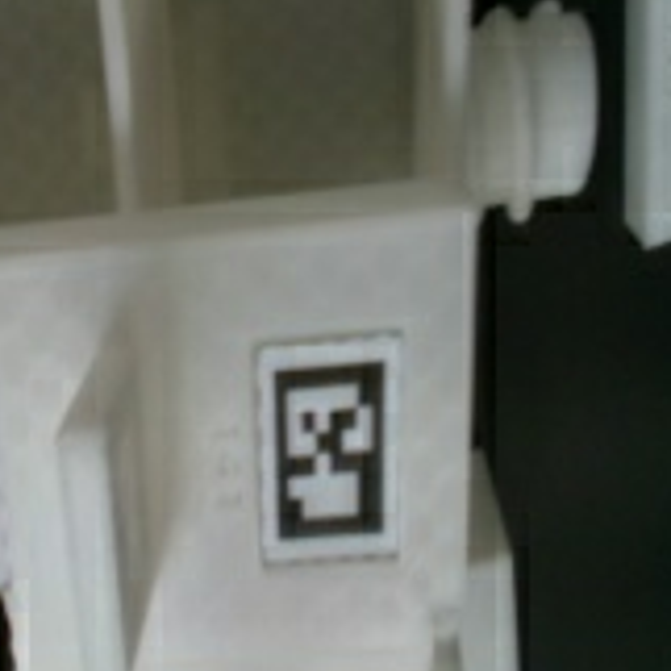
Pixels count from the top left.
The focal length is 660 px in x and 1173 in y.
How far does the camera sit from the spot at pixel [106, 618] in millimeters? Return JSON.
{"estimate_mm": 100}

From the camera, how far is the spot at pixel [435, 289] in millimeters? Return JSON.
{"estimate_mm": 111}

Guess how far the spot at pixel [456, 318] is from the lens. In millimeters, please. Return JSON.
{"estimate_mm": 113}

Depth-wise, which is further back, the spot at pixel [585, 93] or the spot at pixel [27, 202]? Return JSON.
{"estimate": "spot at pixel [27, 202]"}

